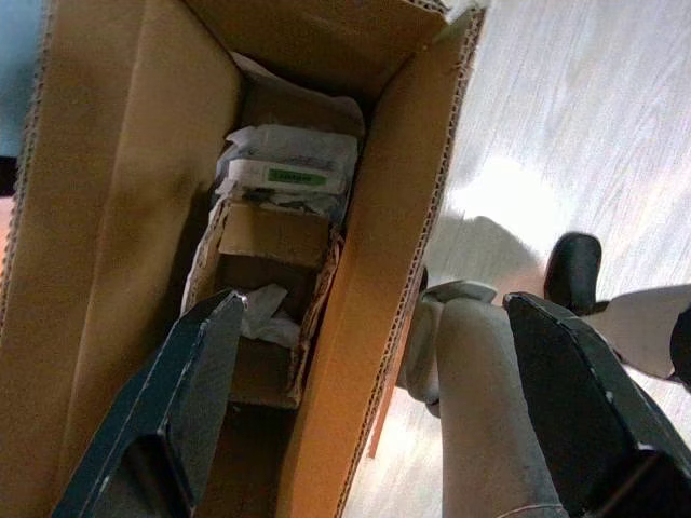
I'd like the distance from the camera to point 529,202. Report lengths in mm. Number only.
604
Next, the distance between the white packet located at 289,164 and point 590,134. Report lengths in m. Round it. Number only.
0.41
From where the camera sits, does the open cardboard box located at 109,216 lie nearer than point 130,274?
Yes
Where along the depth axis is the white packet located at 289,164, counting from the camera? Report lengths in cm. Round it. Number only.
47
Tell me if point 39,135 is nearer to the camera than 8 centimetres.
No
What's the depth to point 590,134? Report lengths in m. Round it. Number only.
0.59
